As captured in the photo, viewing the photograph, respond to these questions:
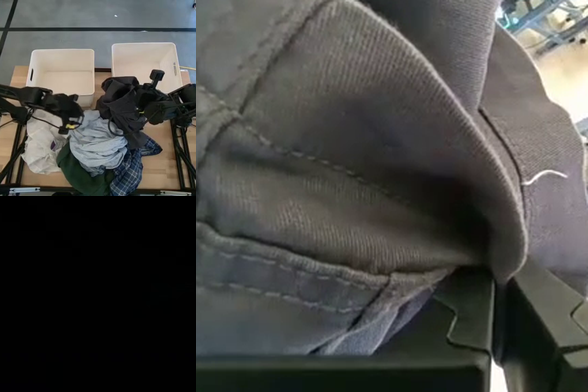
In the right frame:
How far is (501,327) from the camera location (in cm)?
8.9

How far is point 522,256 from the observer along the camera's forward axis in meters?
0.086

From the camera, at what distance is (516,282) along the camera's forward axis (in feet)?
0.257

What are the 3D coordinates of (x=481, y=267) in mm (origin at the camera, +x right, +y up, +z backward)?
(18, -14, -85)

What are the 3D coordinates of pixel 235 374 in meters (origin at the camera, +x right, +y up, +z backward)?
(-0.012, -0.014, -0.036)

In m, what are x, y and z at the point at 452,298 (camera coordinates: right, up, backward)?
(0.010, -0.017, -0.071)

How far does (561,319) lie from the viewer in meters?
0.063

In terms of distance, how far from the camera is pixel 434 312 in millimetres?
67

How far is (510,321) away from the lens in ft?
0.275

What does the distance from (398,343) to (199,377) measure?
1.12 inches

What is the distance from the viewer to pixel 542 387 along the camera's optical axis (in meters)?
0.067

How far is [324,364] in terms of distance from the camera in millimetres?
35

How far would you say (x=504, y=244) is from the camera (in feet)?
0.296
